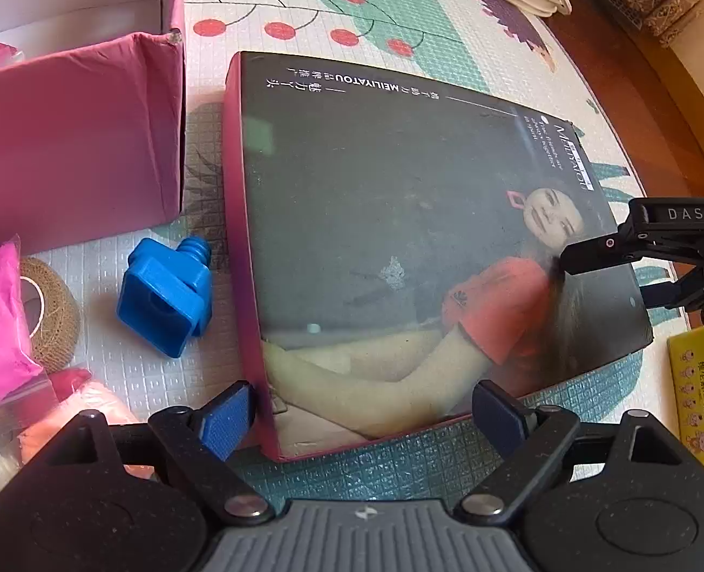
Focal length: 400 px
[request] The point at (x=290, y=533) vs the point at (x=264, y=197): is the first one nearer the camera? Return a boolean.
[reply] True
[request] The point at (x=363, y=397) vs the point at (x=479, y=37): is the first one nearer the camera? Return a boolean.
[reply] True
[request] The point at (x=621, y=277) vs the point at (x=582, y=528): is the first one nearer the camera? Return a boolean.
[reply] False
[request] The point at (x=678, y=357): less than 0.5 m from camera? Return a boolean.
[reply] True
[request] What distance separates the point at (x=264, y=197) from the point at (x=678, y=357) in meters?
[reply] Somewhere around 0.399 m.
